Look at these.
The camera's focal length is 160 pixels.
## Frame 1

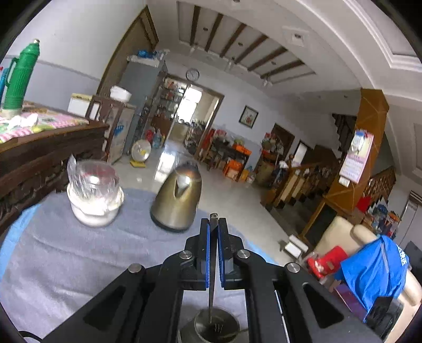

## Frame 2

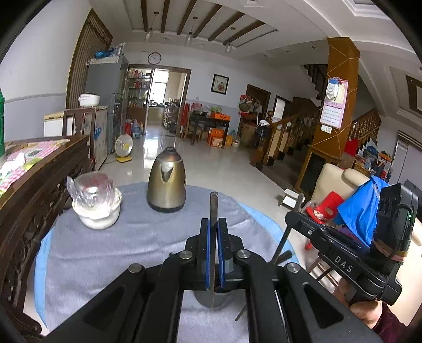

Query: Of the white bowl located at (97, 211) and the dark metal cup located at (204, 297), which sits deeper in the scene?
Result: The white bowl
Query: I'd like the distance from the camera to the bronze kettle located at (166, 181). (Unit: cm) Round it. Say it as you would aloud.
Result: Fifty-four centimetres
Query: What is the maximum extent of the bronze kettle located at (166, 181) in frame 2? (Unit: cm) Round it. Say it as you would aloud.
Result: Twenty-four centimetres
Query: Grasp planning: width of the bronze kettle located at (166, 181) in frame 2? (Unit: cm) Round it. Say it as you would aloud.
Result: Fourteen centimetres
